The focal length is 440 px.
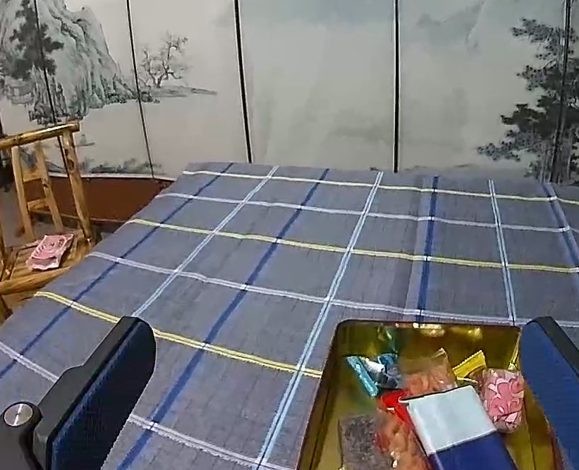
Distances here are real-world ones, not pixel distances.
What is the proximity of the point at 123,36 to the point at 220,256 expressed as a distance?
1.291 m

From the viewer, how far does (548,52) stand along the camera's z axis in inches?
38.53

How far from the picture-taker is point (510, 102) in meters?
1.093

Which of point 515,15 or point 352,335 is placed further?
point 515,15

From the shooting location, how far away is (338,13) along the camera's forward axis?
1.147m

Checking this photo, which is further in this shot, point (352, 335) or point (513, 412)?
point (352, 335)

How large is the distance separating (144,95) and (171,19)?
329 mm

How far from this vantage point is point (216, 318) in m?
0.481

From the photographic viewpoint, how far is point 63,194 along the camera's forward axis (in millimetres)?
1914

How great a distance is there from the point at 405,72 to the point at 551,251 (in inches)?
32.34

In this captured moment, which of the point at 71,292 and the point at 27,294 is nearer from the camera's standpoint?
the point at 71,292

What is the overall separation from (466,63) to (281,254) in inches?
34.57

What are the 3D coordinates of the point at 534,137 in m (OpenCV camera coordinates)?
(0.720, -0.281, 1.110)

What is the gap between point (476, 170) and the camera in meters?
1.234

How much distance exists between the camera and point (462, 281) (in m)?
0.496

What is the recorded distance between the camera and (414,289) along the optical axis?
0.494 meters

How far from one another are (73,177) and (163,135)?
43.5 cm

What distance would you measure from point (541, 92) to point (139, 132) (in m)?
1.459

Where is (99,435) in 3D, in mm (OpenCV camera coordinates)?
(-42, 44, 81)

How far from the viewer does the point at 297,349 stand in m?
0.429

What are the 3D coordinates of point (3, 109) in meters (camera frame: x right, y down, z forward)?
(-1.510, -0.599, 1.832)

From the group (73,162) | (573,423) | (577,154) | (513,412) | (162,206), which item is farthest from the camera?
(73,162)

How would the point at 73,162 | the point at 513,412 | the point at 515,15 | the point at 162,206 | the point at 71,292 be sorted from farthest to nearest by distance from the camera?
the point at 73,162, the point at 515,15, the point at 162,206, the point at 71,292, the point at 513,412
